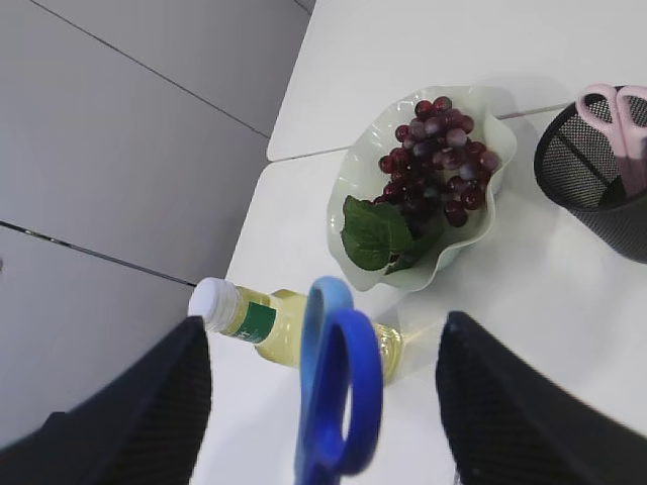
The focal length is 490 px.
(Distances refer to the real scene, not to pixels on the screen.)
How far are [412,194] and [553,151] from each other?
0.555 feet

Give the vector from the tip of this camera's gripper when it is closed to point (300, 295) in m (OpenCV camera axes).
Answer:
(-0.020, 0.037, 0.309)

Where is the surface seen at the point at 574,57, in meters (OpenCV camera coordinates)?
(0.229, -0.153, 0.461)

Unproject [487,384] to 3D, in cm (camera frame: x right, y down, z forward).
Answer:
(2.9, 2.9, 8.9)

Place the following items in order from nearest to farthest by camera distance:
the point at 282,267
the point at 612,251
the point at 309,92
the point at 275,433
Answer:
the point at 612,251, the point at 275,433, the point at 282,267, the point at 309,92

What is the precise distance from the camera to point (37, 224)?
0.944 m

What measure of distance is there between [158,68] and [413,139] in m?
0.802

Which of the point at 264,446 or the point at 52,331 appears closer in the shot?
the point at 264,446

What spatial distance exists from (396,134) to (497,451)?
457 mm

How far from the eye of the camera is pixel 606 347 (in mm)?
349

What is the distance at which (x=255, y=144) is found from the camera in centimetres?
125.8

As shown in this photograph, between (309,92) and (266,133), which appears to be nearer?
(309,92)

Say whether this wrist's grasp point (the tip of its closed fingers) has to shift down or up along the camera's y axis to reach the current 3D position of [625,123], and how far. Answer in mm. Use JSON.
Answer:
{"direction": "up", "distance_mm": 85}

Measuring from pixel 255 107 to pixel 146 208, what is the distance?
0.383 meters

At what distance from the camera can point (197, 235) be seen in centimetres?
115.3

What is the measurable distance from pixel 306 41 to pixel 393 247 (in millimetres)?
578

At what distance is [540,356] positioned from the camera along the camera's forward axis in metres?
0.380

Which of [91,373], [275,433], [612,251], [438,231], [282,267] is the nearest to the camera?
[612,251]

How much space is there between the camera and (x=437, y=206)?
485 millimetres

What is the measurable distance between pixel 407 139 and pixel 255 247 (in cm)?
35.3

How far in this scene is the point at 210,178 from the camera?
1176 mm

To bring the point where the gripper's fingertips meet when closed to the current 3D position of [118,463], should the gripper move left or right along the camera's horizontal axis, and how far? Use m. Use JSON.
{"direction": "left", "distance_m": 0.027}

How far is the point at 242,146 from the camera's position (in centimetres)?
123.3

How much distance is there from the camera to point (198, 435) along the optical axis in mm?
109

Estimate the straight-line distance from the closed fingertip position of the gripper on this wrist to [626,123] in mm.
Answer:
266

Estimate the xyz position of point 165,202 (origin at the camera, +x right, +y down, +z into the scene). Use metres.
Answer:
(-0.355, -0.046, 1.103)

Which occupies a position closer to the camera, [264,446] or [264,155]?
[264,446]
